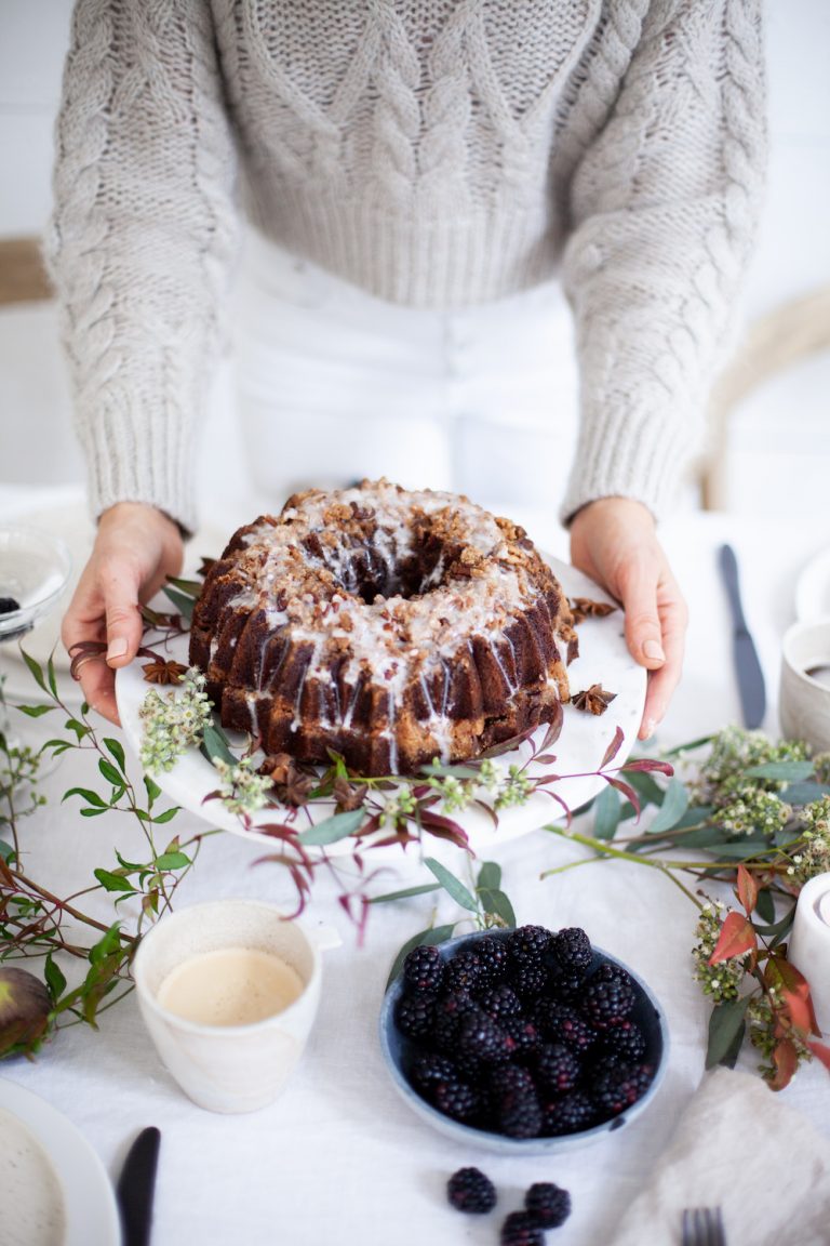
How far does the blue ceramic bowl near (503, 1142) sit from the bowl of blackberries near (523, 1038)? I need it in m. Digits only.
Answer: 0.052
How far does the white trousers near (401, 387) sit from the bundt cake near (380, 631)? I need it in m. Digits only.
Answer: 0.525
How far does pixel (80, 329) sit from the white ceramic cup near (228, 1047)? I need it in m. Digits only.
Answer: 0.544
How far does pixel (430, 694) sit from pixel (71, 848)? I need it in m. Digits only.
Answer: 0.273
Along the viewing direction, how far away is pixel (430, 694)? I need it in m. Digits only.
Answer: 0.702
